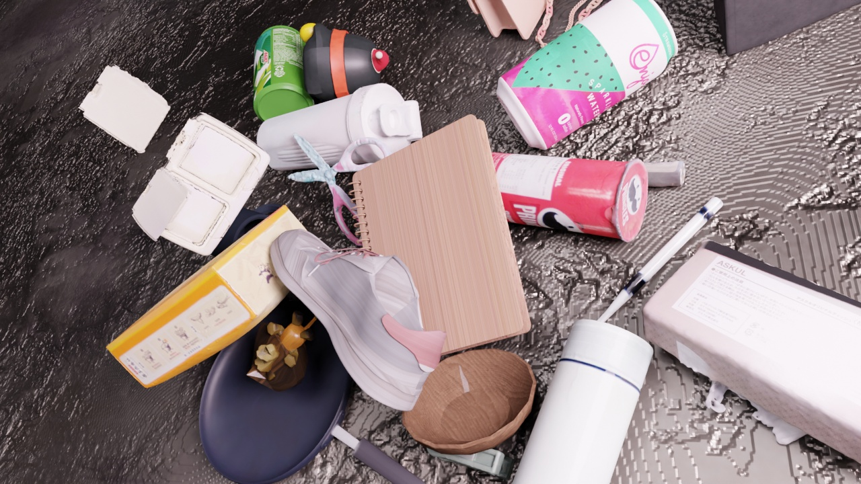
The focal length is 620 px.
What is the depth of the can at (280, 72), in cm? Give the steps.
Edges: (271, 26), (285, 113)
Physical span across the view ≈ 12.8 cm
Apparent span = √((285 − 271)² + (113 − 26)²) = 88 px
Depth = focal length × physical span ÷ apparent span = 620 × 12.8 ÷ 88 = 90.2 cm
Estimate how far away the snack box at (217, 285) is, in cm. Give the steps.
Edges: (125, 370), (305, 228)
Physical span across the view ≈ 24.7 cm
Apparent span = √((305 − 125)² + (370 − 228)²) = 229 px
Depth = focal length × physical span ÷ apparent span = 620 × 24.7 ÷ 229 = 66.9 cm
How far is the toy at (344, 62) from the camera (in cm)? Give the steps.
Edges: (302, 61), (389, 61)
Physical span across the view ≈ 11.7 cm
Apparent span = 389 − 302 = 87 px
Depth = focal length × physical span ÷ apparent span = 620 × 11.7 ÷ 87 = 83.4 cm
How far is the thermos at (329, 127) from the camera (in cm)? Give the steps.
Edges: (270, 158), (419, 107)
Physical span across the view ≈ 19.7 cm
Apparent span = √((419 − 270)² + (158 − 107)²) = 157 px
Depth = focal length × physical span ÷ apparent span = 620 × 19.7 ÷ 157 = 77.8 cm
